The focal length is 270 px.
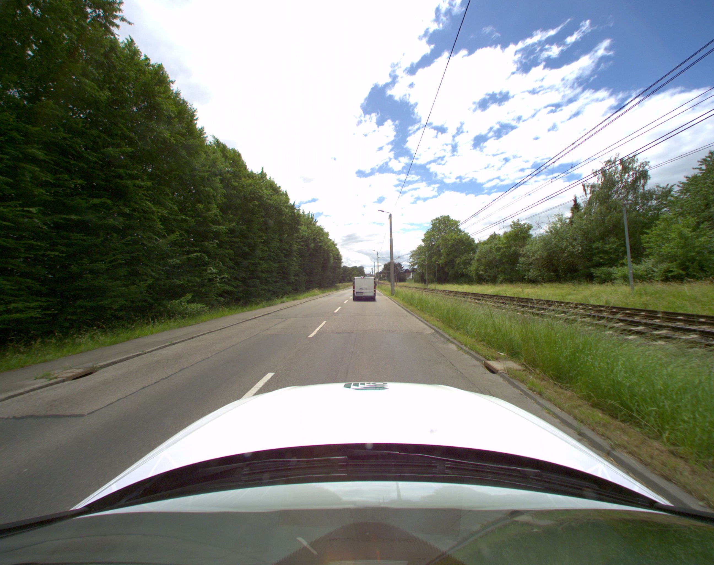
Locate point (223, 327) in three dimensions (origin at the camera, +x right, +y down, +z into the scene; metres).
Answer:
(-5.20, 1.71, 10.04)

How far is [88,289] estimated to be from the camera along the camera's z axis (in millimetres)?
9242

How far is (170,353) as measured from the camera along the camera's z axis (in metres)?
6.31

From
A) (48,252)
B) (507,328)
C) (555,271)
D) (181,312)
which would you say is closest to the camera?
(507,328)

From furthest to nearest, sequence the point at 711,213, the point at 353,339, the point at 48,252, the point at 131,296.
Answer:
the point at 711,213 > the point at 131,296 > the point at 48,252 > the point at 353,339

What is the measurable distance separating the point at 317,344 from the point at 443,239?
6012 centimetres

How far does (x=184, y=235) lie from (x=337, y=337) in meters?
11.8

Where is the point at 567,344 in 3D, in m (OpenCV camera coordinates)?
(3.05, 0.93, 3.97)

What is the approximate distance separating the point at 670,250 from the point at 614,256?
724 centimetres

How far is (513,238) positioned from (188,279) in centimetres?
4261

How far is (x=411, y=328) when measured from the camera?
28.2 feet

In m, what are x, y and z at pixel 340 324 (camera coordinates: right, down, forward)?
(-0.82, 1.59, 9.93)

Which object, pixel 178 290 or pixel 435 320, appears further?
pixel 178 290

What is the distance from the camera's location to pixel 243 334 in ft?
27.9

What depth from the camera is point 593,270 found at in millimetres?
27036

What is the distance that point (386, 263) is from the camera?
206ft

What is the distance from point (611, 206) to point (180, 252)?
3956 cm

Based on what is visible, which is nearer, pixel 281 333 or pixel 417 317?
pixel 281 333

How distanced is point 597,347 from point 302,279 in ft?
123

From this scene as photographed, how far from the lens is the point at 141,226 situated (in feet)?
38.0

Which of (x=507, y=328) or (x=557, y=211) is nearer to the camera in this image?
(x=507, y=328)

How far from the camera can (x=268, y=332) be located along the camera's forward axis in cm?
846

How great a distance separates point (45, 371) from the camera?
5.17m
